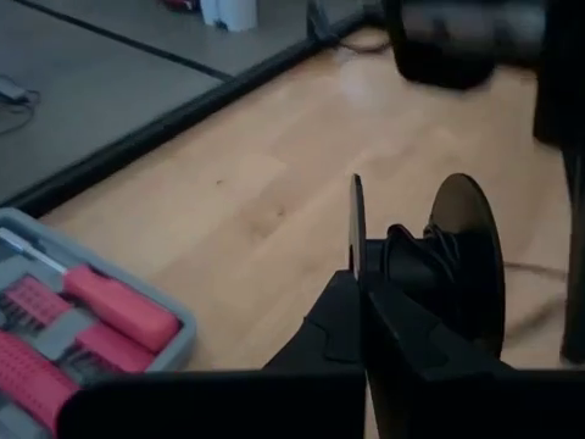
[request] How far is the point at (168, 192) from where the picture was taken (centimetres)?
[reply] 36.6 cm from the camera.
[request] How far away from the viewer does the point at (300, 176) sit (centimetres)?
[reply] Around 37.2 cm.
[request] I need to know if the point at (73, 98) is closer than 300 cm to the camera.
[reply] Yes.
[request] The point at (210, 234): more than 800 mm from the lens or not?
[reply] No.
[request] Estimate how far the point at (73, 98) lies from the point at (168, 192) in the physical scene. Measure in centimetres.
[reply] Around 206.5 cm, point to point.
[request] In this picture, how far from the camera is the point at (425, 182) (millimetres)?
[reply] 358 mm, roughly.
